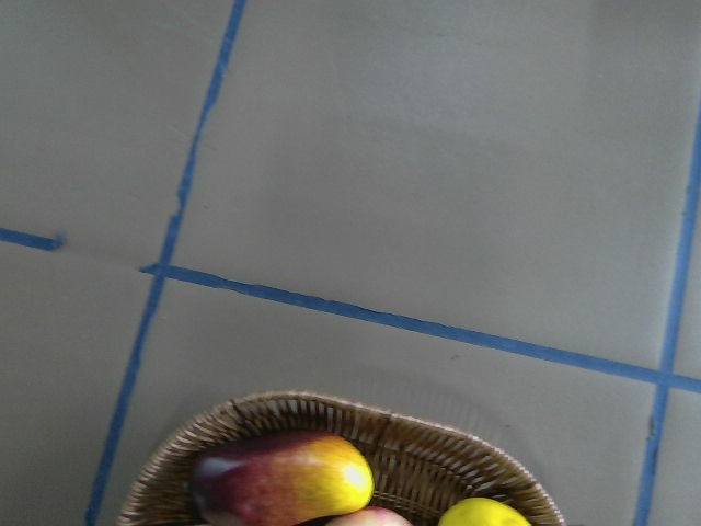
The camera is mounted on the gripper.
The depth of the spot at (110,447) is 15.4 inches.
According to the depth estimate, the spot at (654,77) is 16.4 inches from the camera.
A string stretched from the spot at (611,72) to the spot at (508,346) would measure 9.6 inches.
